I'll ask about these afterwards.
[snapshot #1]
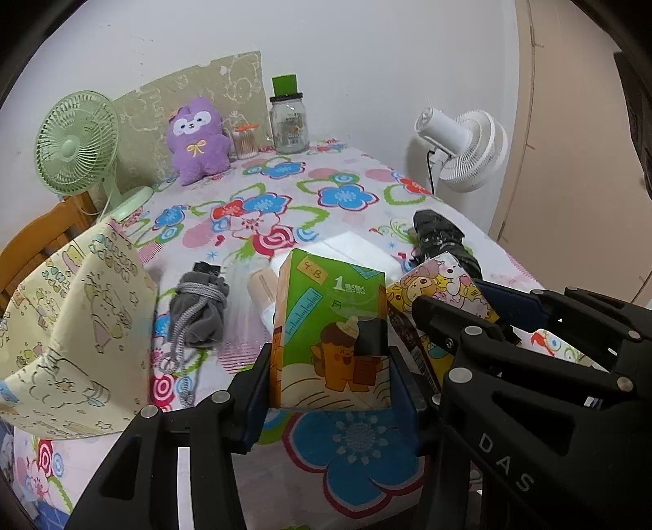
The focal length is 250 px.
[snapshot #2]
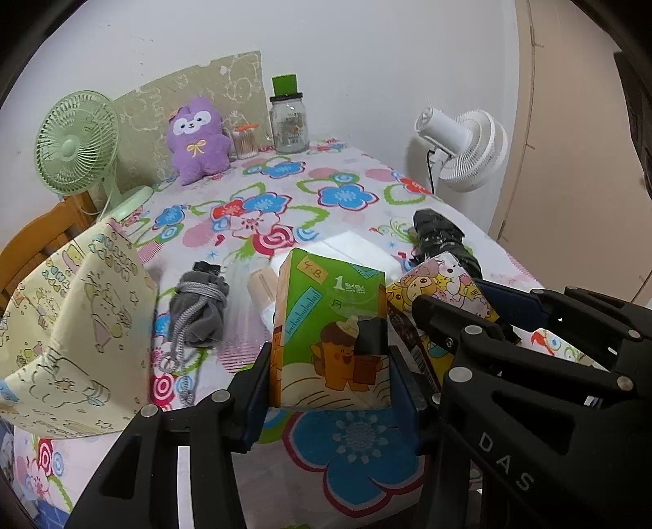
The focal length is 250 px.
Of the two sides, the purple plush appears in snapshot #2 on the left.
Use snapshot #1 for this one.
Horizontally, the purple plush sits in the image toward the left.
